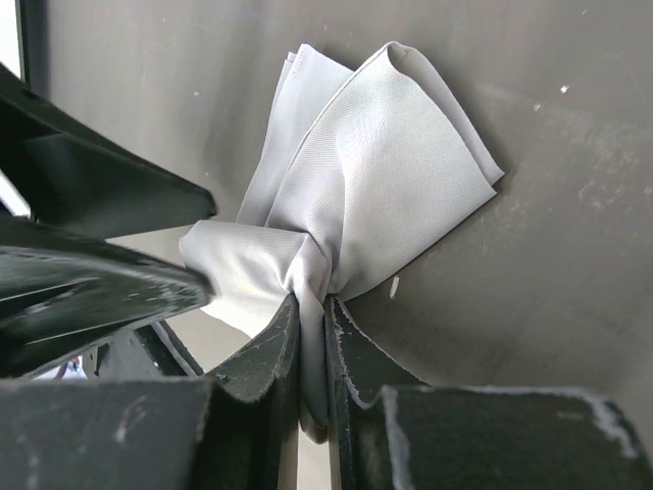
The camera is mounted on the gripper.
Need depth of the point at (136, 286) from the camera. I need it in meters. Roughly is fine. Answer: ~0.13 m
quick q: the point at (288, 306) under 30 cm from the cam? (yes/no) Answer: yes
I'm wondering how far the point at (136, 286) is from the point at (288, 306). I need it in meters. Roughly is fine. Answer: ~0.05 m
